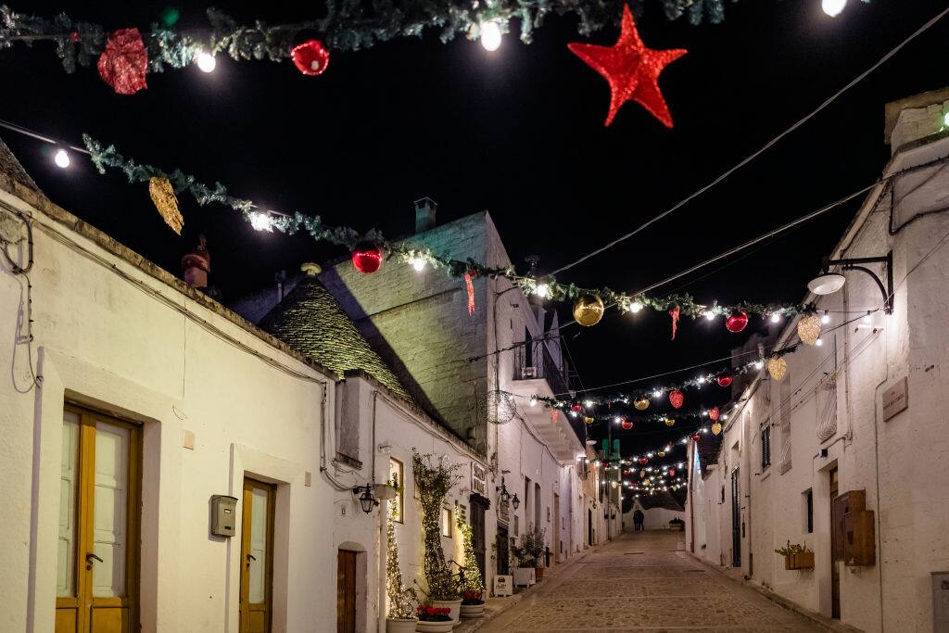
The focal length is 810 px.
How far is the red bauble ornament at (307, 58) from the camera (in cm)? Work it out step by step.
Edges: (290, 57), (329, 57)
Real size ≈ 24.2 cm
Size in pixels = 329 - 290 = 39 px
Distance from the camera = focal length × real size / size in pixels = 810 × 24.2 / 39 = 502.6 cm
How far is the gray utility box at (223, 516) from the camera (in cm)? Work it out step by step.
Edges: (224, 495), (221, 538)
Real size ≈ 38.5 cm
Size in pixels = √((224 - 221)² + (538 - 495)²) = 43 px
Distance from the camera = focal length × real size / size in pixels = 810 × 38.5 / 43 = 725.2 cm
